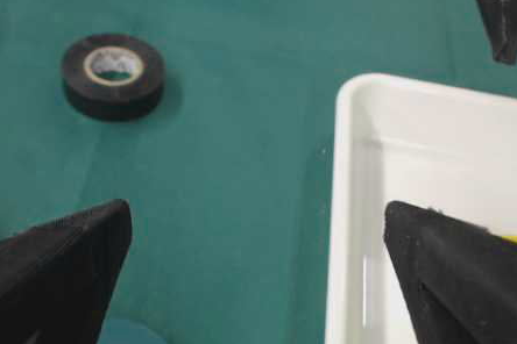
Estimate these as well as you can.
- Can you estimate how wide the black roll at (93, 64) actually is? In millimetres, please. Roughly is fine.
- 62mm
